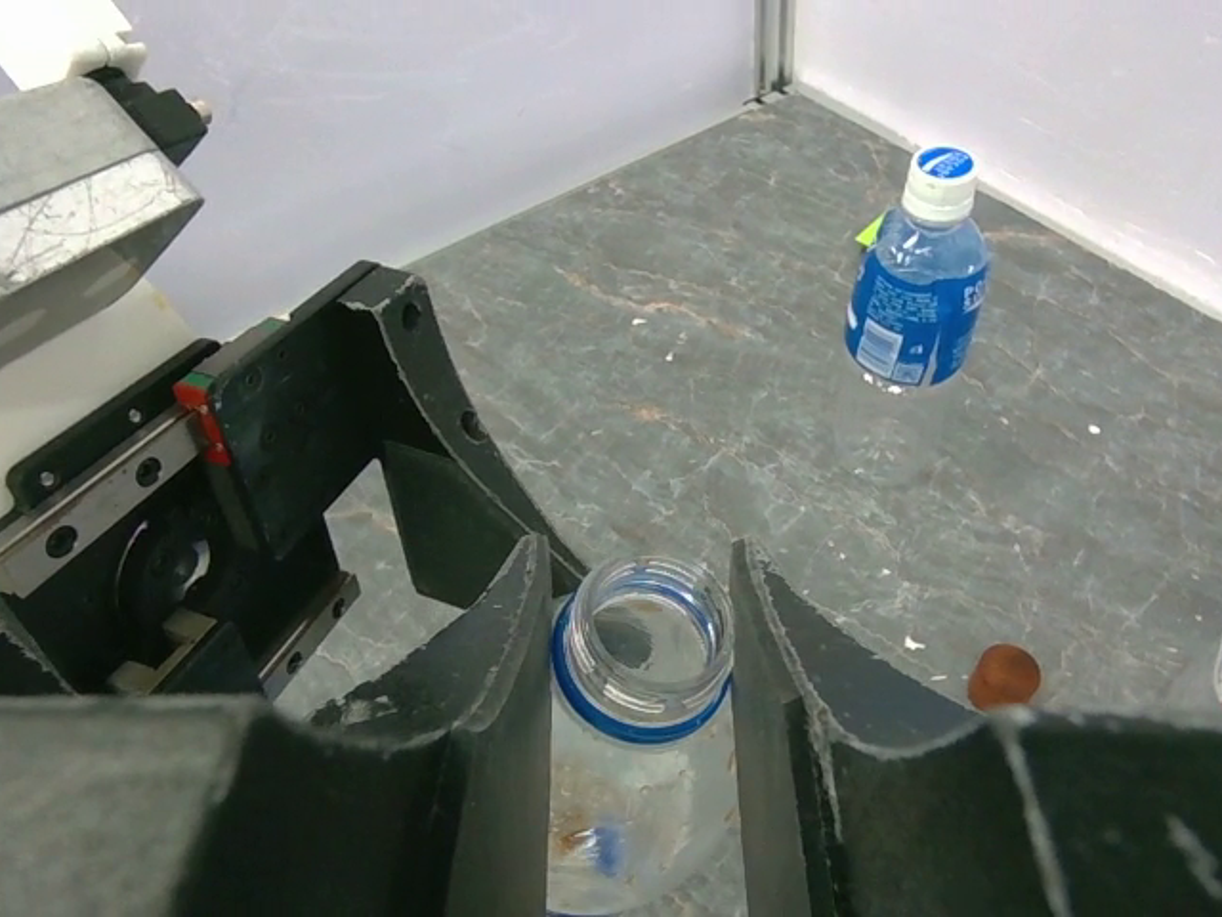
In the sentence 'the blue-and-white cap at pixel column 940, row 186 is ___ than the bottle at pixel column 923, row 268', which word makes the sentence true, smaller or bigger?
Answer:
smaller
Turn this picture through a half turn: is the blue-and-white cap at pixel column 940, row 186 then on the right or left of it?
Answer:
left
